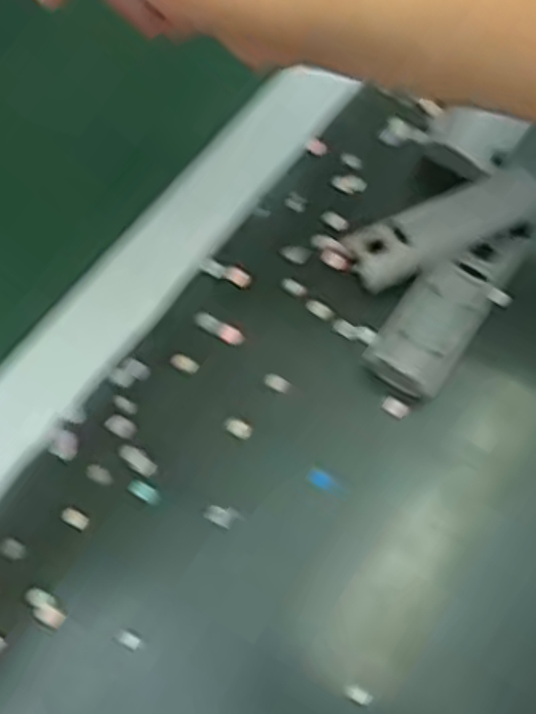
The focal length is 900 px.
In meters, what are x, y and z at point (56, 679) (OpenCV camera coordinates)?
(-0.090, 0.138, 0.386)

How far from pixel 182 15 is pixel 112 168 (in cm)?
35.4

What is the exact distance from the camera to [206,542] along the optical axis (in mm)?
413

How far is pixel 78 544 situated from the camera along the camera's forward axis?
0.41 meters

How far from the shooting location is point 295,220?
1.580ft

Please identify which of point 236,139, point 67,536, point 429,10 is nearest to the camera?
point 429,10

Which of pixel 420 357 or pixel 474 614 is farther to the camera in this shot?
pixel 474 614

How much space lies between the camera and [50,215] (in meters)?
0.74

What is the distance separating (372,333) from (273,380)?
0.06m

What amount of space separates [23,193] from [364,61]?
425 mm

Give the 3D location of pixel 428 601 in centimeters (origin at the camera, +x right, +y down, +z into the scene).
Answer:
(7.3, 11.1, 40.0)

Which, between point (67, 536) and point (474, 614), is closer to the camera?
point (67, 536)

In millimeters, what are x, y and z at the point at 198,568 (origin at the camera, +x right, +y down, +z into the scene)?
(-31, 96, 407)

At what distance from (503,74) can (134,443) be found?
9.09 inches

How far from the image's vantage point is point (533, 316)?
0.64 metres

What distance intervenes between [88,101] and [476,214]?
34.4cm

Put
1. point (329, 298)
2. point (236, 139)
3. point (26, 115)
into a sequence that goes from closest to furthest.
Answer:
point (329, 298), point (236, 139), point (26, 115)

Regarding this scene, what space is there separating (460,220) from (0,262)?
16.71 inches

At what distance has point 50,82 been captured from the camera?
67.3cm

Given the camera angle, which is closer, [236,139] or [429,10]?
[429,10]

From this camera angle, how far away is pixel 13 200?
2.391 ft

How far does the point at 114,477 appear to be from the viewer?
423 millimetres

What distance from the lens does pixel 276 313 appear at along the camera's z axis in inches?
18.02
